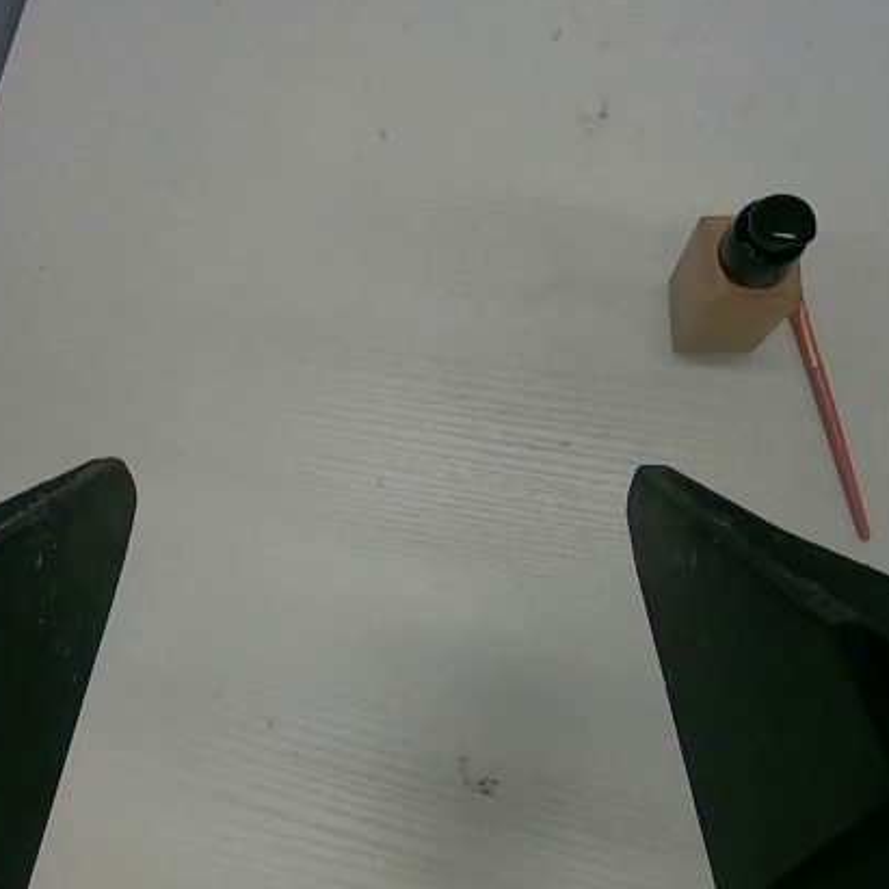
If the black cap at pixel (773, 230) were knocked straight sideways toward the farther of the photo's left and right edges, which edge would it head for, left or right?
Left
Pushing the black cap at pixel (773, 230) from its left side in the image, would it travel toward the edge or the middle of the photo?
The edge
